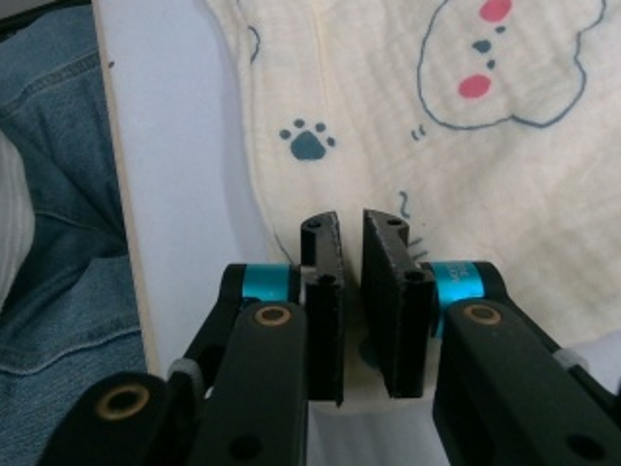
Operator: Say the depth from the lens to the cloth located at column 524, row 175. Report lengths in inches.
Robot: 4.6
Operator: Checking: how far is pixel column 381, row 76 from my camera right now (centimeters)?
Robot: 14.0
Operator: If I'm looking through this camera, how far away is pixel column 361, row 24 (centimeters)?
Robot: 15.2
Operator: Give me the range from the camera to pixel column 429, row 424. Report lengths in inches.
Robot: 3.6
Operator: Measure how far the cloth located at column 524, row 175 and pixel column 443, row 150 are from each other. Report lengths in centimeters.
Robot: 2.3
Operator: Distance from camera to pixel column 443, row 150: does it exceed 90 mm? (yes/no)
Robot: yes
